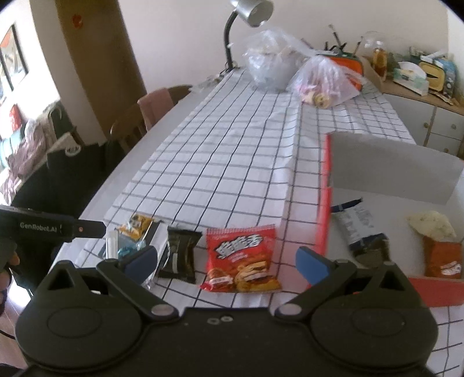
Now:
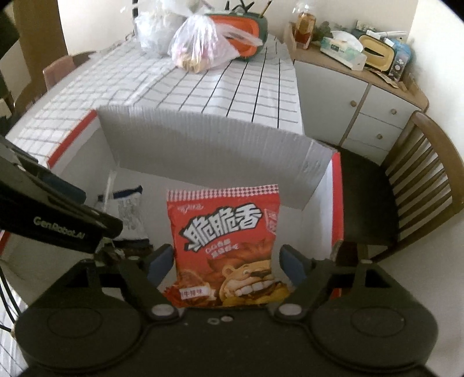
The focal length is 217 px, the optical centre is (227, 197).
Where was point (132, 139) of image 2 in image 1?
[355, 160]
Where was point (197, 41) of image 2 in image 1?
[326, 80]
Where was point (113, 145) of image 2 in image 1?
[332, 165]
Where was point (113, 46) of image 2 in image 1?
[211, 81]
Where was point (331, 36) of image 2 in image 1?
[399, 67]
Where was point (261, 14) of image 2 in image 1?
[353, 54]
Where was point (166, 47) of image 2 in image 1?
[281, 83]
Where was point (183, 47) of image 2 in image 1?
[309, 84]
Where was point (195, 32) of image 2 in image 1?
[322, 71]
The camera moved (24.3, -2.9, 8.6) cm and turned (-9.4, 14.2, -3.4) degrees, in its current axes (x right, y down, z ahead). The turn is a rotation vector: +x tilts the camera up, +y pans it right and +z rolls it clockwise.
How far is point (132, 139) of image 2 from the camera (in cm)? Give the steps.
Match in image 1: (355, 160)
Lens distortion: too large to triangulate
Estimated depth ~ 23.7 cm
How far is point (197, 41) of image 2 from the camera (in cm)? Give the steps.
Match in image 1: (326, 80)
Lens distortion: too large to triangulate
Estimated depth ~ 41.1 cm
